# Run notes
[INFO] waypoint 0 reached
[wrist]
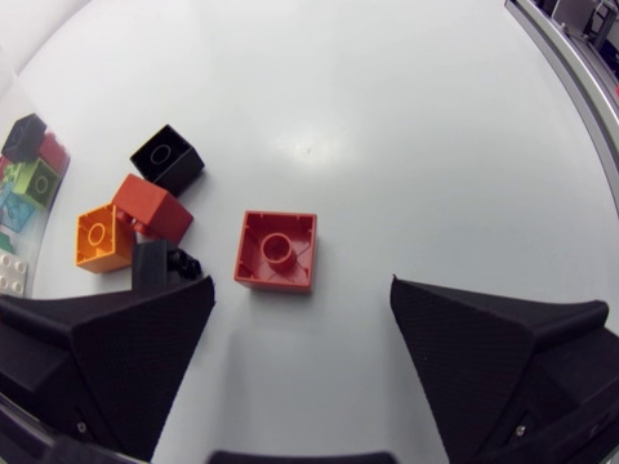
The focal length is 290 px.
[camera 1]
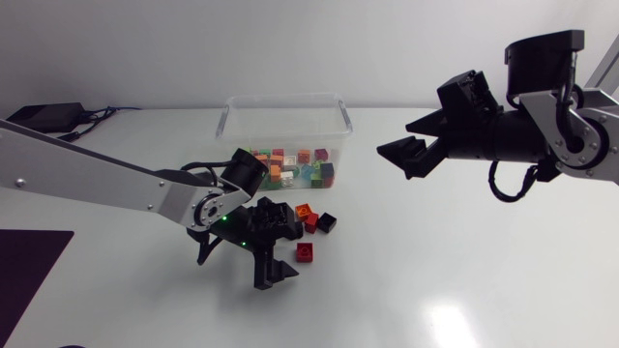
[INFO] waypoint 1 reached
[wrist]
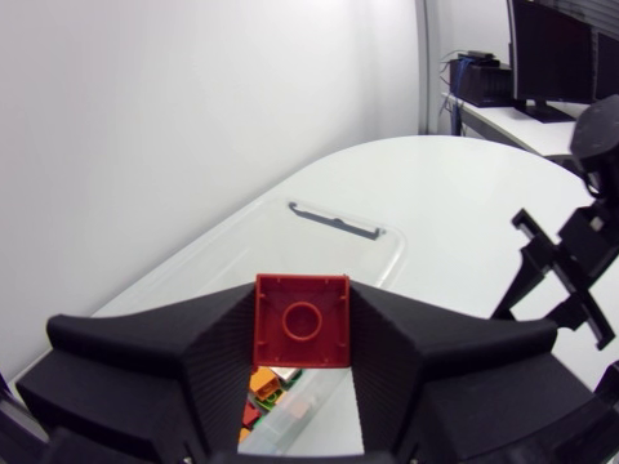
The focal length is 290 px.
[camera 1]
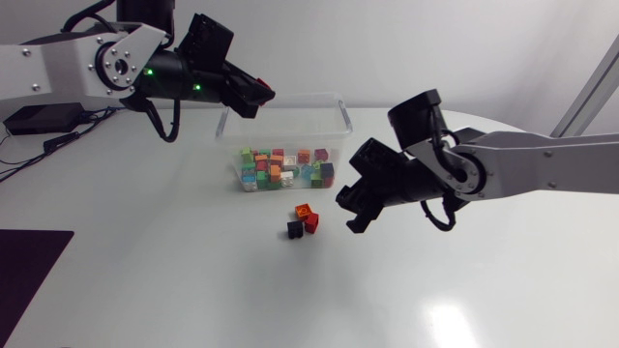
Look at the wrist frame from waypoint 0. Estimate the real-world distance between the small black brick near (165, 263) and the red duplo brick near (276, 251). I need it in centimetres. 5.0
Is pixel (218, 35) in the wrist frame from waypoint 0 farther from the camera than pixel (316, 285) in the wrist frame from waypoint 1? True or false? True
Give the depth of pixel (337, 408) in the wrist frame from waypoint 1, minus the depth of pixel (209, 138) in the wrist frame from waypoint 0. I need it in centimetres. 13.7
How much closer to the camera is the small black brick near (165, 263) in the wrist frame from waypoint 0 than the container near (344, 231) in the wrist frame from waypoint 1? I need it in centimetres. 21.3
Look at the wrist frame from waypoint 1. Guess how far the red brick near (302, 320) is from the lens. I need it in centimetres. 9.4
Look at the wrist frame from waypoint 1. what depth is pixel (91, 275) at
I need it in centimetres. 44.9
